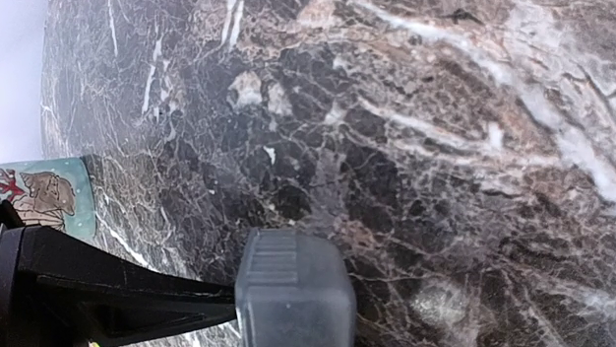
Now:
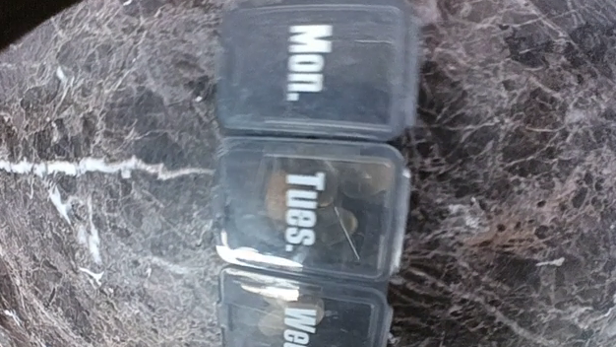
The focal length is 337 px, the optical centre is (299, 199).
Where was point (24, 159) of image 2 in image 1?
[140, 253]
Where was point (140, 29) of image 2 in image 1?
[224, 227]
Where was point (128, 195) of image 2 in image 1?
[222, 338]
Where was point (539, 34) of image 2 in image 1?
out of view
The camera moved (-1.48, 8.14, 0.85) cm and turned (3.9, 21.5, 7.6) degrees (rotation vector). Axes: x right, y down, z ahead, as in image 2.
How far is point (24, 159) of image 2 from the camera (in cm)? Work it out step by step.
Match in image 1: (140, 253)
Lens distortion: too large to triangulate
Depth by eye: about 12.9 cm
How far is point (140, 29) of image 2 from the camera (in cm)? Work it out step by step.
Match in image 1: (224, 227)
Lens distortion: too large to triangulate
Depth by eye: about 9.4 cm
